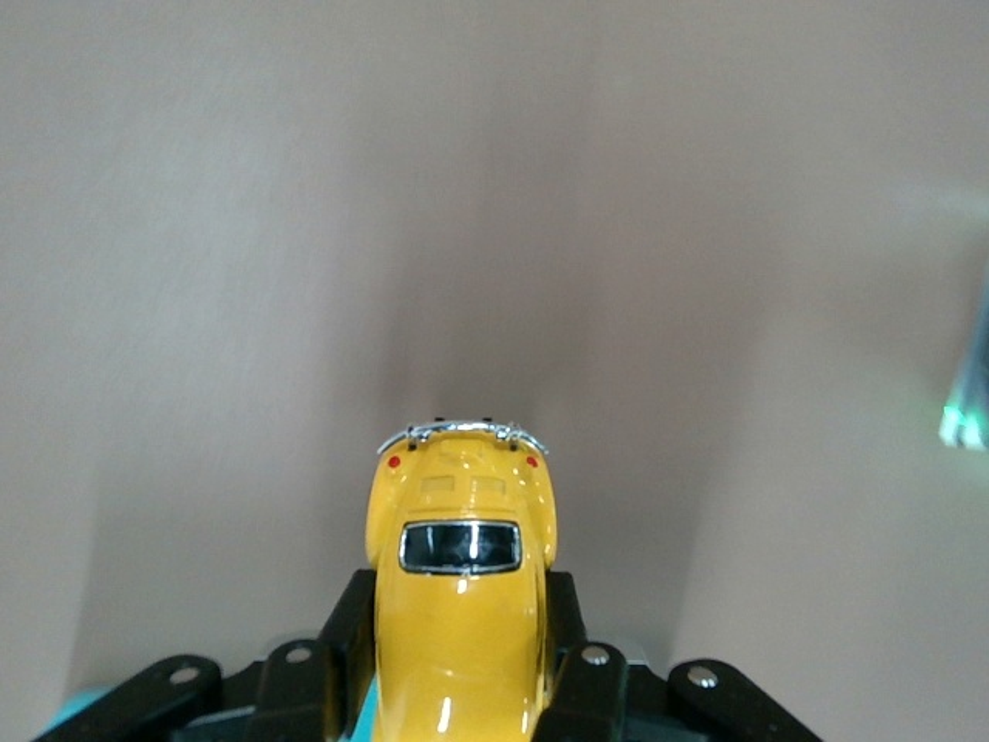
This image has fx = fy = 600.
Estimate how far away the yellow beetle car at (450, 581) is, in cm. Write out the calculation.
Real size: about 4.0 cm
Endpoints: (377, 581), (544, 581)
Apparent size = 544 - 377 = 167 px
Depth = focal length * real size / apparent size = 600 * 4.0 / 167 = 14.4 cm
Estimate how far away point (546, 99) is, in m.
0.245
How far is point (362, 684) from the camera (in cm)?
13.6
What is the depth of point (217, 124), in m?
0.216
